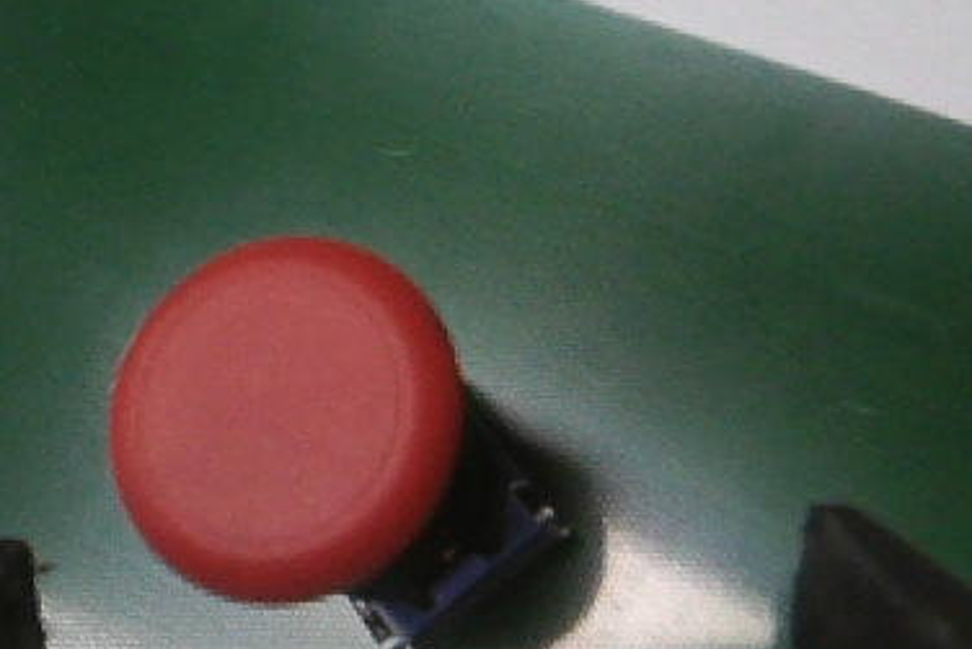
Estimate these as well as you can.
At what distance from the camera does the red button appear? About 121 mm.
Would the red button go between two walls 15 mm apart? Nope.
